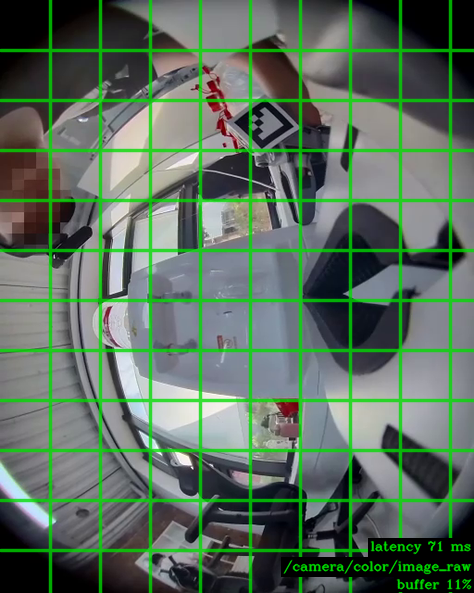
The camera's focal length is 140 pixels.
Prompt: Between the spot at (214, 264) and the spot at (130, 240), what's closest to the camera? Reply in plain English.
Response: The spot at (214, 264) is nearer the lens.

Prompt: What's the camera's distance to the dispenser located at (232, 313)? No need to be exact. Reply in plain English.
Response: It's 27 centimeters away.

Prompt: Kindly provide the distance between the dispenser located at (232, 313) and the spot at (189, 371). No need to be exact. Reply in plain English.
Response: 17 centimeters

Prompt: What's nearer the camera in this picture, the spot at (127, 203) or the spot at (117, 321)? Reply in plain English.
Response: It looks like the spot at (117, 321) is nearer.

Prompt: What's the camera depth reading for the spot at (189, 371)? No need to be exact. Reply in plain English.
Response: About 28 centimeters.

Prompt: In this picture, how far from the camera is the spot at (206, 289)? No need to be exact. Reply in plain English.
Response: Roughly 29 centimeters.

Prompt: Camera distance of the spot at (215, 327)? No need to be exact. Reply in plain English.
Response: I'd estimate 28 centimeters.

